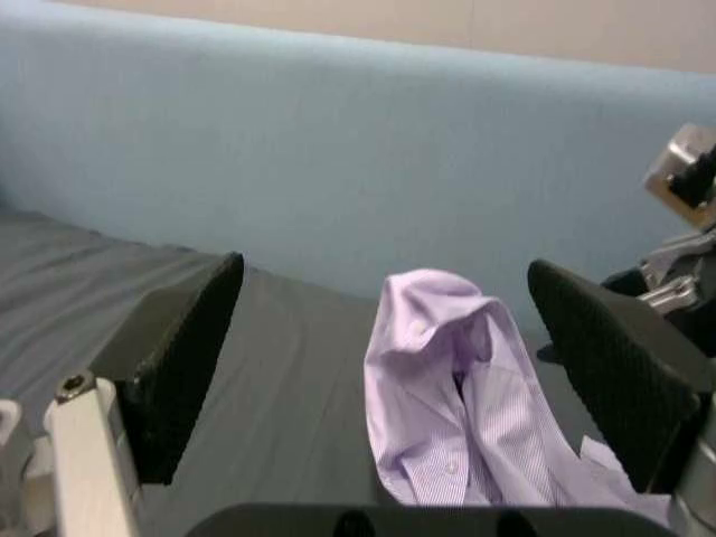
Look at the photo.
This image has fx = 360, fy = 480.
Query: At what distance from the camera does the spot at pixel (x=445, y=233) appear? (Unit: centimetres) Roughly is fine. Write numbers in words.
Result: seventy-one centimetres
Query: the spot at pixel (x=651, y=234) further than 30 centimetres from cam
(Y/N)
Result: Y
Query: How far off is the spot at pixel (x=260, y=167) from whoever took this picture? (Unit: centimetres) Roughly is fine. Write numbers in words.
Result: seventy-six centimetres
